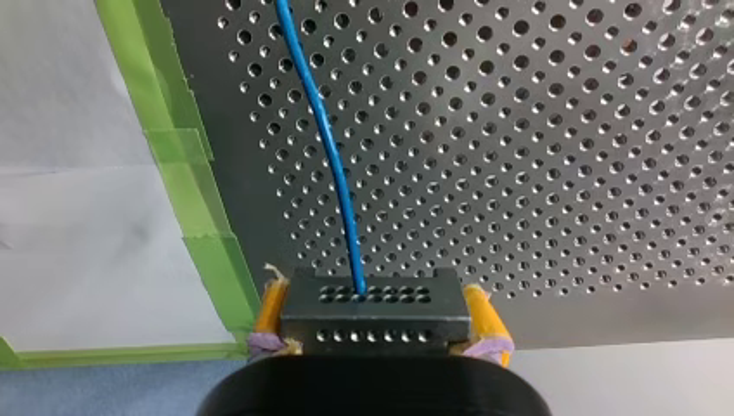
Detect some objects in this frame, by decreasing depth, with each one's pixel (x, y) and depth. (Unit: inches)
1. green tape: [9, 359], 21.0 in
2. green tape: [210, 351], 19.6 in
3. white paper sheet: [94, 253], 17.0 in
4. perforated metal panel: [573, 162], 13.5 in
5. green tape: [139, 33], 12.4 in

